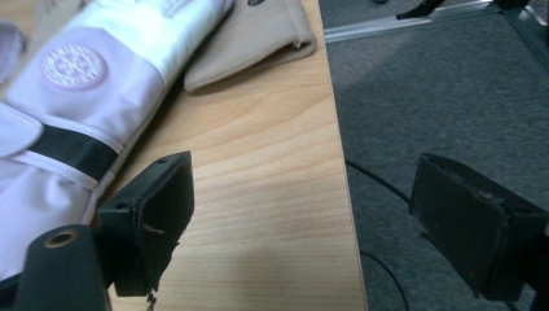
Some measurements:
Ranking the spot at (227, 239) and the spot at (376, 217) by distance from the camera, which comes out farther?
spot at (376, 217)
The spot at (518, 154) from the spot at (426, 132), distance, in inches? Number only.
9
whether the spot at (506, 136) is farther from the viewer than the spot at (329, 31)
No
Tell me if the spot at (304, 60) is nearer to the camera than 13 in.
Yes
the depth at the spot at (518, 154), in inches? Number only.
28
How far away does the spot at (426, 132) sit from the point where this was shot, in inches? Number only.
32
